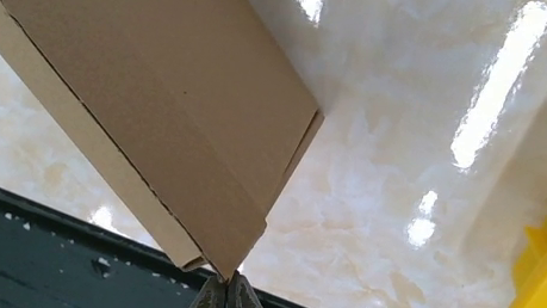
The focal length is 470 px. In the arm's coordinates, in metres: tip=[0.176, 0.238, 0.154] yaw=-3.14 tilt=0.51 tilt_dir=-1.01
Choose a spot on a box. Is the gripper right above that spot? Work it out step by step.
Box: at (133, 85)
Going straight down, the gripper lands at: (300, 150)
Gap right in the image: about -0.031 m
Gap up in the image: about 0.058 m
Image right, in the arm's axes = (cos(yaw), sin(yaw)) = (cos(-3.14), sin(-3.14)) = (-1.000, -0.002)
Image up, in the arm's axes = (-sin(yaw), cos(yaw)) = (0.002, -1.000)
Move = gap right * image right + gap up * image up = -0.031 * (-1.000, -0.002) + 0.058 * (0.002, -1.000) = (0.031, -0.058) m
New position = tip + move = (0.176, 0.238) + (0.031, -0.058) = (0.207, 0.180) m
Length of the move = sqrt(0.031^2 + (-0.058)^2) = 0.066 m
Lined up (within 0.02 m)? 0.066 >= 0.02, so no
